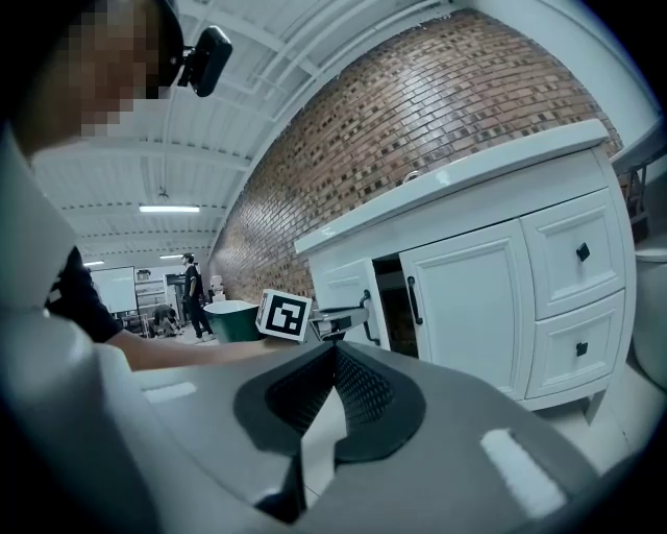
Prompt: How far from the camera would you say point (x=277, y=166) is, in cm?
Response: It's roughly 154.6 cm from the lens.

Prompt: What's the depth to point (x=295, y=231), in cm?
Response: I'd say 140.2 cm.

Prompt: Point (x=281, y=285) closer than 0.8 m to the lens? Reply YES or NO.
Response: NO

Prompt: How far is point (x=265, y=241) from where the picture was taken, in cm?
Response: Point (x=265, y=241) sits about 181.1 cm away.

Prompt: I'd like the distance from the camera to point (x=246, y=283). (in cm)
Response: Its depth is about 236.7 cm.

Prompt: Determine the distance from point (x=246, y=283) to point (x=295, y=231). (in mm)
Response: Close to 1574 mm.

